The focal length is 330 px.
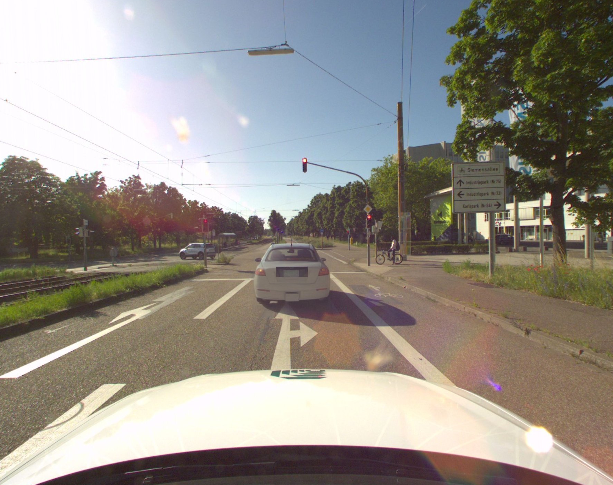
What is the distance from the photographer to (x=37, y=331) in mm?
5751

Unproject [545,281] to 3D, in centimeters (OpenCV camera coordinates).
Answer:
(639, 104, 924)

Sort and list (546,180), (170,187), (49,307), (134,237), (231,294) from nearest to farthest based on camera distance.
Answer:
(49,307) → (231,294) → (546,180) → (134,237) → (170,187)

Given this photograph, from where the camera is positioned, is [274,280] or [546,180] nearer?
[274,280]

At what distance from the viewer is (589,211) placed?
12.8 metres

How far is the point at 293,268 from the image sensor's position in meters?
7.82

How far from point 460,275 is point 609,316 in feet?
23.7

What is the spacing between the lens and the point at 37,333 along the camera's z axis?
5715 millimetres

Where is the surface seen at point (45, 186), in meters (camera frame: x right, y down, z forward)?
(-32.18, -6.78, 39.90)

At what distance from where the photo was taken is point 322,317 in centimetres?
686

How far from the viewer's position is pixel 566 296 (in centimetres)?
829

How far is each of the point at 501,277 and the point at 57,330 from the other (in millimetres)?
12489

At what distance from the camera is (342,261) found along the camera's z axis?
2509 centimetres

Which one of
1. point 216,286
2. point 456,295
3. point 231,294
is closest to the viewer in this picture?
point 456,295

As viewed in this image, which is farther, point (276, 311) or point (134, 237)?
point (134, 237)

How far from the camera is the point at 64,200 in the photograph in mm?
41502

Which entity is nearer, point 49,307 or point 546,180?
point 49,307

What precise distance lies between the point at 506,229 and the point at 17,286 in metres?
84.3

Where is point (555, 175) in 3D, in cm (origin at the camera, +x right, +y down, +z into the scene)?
(888, -235, 1234)

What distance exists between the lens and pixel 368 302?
842 centimetres

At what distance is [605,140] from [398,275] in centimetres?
816

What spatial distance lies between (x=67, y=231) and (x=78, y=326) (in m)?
44.4

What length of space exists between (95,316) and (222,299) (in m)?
2.94
